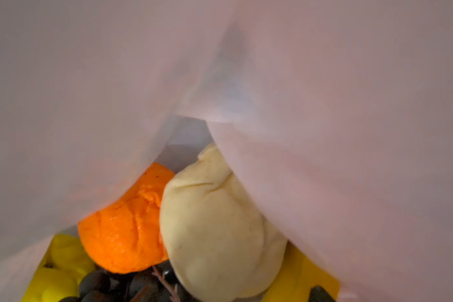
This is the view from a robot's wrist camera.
I need the length of the pale beige fake fruit located at column 225, row 245. Use centimetres.
around 6.9cm
In this image, is the pale beige fake fruit located at column 225, row 245 narrower than 7cm?
yes
